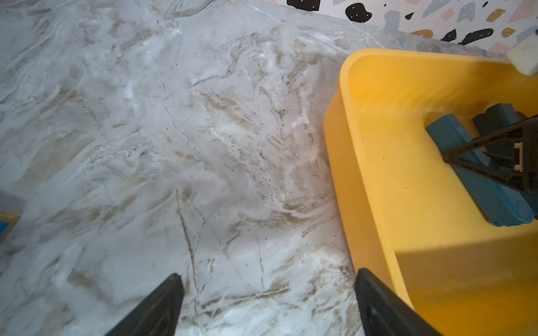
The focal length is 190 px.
the dark teal pruning pliers near (480, 186) distance from fingertips - 0.28 meters
